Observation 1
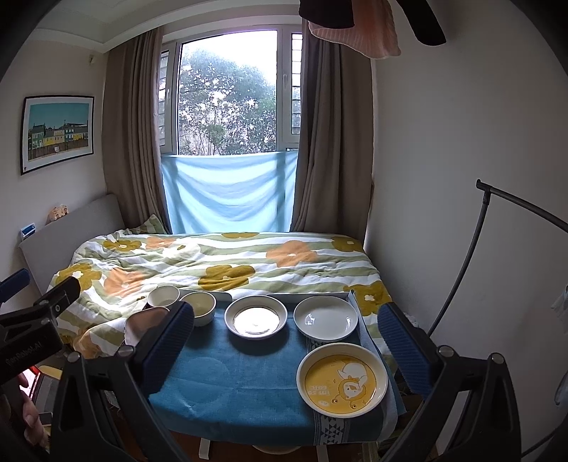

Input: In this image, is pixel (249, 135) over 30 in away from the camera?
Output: yes
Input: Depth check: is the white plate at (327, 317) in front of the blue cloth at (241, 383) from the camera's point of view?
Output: no
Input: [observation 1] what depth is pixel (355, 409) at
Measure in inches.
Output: about 12.7 in
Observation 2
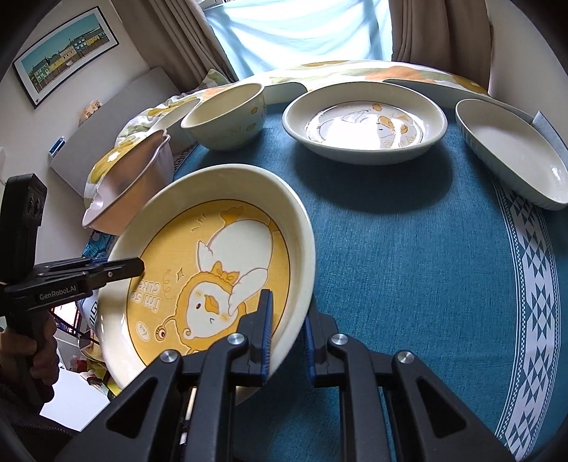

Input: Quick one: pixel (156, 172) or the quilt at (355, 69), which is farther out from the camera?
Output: the quilt at (355, 69)
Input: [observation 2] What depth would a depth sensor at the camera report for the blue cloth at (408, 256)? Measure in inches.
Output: about 4.9 in
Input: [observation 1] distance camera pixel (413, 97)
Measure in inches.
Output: about 29.6 in
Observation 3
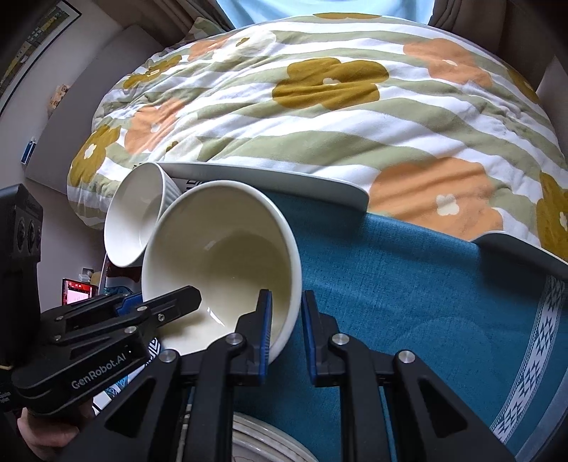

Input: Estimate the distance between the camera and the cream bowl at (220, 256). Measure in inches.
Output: about 6.5 in
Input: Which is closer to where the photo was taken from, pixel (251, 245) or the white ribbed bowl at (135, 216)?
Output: pixel (251, 245)
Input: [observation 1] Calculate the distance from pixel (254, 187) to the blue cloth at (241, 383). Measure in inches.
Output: about 58.9 in
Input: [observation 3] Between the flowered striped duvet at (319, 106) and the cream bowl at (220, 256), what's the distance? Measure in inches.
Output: about 15.7 in
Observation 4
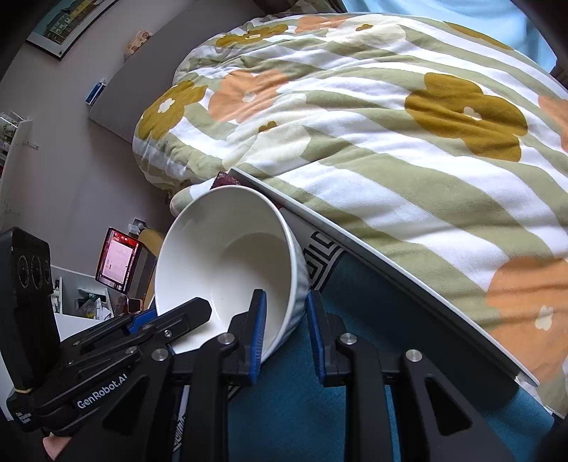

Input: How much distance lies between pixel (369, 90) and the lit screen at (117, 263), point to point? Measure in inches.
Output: about 44.8 in
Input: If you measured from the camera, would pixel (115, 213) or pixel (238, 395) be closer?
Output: pixel (238, 395)
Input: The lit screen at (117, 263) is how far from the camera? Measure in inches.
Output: about 31.5 in
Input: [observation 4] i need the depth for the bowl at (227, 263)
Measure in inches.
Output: about 6.5 in
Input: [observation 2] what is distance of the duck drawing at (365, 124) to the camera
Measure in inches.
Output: about 7.8 in
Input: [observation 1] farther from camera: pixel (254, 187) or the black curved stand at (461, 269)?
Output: pixel (254, 187)
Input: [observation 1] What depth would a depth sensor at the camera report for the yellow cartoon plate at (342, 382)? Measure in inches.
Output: about 15.4 in
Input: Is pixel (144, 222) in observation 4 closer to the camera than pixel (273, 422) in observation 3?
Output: no
